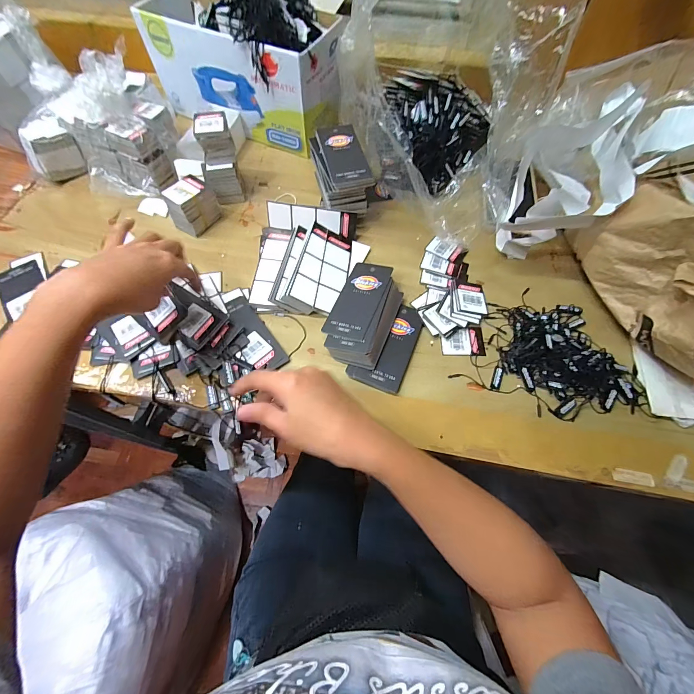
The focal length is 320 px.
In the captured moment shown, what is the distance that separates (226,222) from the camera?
0.458m

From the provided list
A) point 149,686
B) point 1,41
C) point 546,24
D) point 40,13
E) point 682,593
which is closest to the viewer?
point 546,24

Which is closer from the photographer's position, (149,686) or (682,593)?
(149,686)

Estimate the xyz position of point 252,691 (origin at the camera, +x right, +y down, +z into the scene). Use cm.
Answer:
(-5.5, 20.2, 18.9)

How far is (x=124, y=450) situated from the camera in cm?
114.4

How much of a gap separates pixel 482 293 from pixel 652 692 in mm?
559

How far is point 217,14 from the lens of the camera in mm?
416

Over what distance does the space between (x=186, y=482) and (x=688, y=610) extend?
4.119ft

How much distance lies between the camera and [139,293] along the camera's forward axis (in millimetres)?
266

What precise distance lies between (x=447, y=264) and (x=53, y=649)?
868 mm

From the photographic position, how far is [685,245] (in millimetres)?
289

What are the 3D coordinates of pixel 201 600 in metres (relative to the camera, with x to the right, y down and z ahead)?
(-0.344, 0.599, 0.761)

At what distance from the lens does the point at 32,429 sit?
8.66 inches

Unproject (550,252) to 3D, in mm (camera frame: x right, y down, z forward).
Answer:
(277, -129, 439)

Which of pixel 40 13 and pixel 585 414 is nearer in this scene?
pixel 585 414

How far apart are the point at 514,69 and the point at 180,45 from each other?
460 millimetres

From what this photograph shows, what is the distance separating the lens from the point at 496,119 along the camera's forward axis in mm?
322

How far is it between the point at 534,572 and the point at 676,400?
253 millimetres

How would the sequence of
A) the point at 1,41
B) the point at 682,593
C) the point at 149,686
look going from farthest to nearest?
the point at 682,593 → the point at 149,686 → the point at 1,41

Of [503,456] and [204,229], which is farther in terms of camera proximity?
[204,229]

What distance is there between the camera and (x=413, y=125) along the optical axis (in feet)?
1.503

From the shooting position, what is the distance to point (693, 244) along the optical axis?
0.282 meters

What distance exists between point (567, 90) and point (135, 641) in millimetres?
1031
